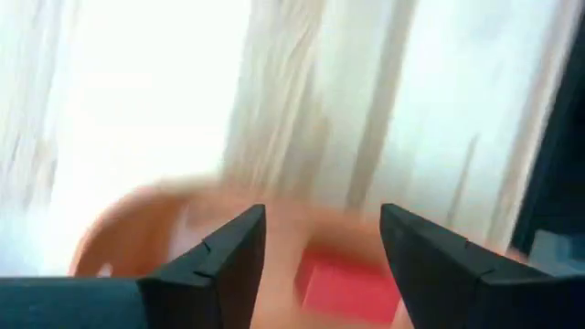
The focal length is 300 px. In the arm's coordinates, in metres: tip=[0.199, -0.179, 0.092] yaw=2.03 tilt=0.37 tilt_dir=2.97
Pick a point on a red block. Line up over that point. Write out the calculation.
Red block: pixel (343, 288)
Where the gripper would land: (280, 190)
Offset right in the picture: about 0.032 m
Offset up in the picture: about -0.057 m
Picture right, in the arm's axes = (cos(yaw), sin(yaw)) = (cos(2.03), sin(2.03)) = (-0.443, 0.896)
Picture up, in the arm's axes = (-sin(yaw), cos(yaw)) = (-0.896, -0.443)
Move = offset right * picture right + offset up * picture up = 0.032 * (-0.443, 0.896) + (-0.057) * (-0.896, -0.443) = (0.037, 0.054) m
Goal = tip + move = (0.199, -0.179) + (0.037, 0.054) = (0.236, -0.125) m
Length of the move = sqrt(0.037^2 + 0.054^2) = 0.065 m
Lined up before moving (within 0.02 m)? 0.065 >= 0.02, so no
